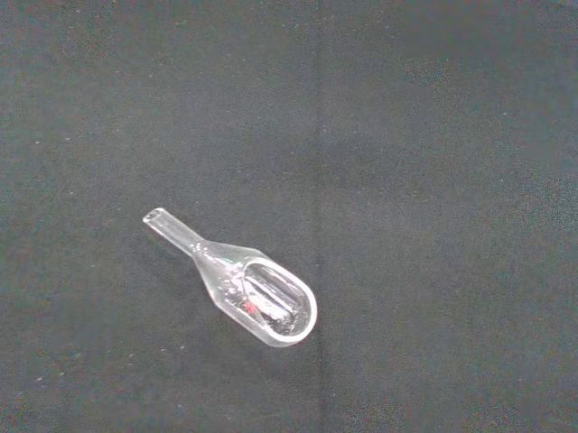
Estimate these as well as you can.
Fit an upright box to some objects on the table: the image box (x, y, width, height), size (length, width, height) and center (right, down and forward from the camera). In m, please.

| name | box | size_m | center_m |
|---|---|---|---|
| clear glass scoop | [143, 208, 174, 138] | [0.104, 0.031, 0.026] | [-0.034, 0.031, 0.288] |

